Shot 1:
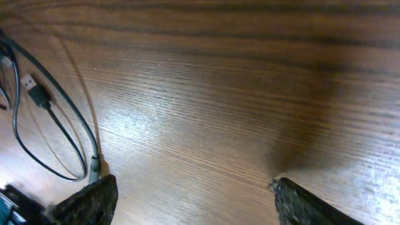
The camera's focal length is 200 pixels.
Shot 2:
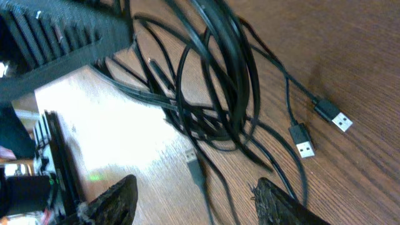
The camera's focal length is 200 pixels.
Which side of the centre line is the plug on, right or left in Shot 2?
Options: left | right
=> right
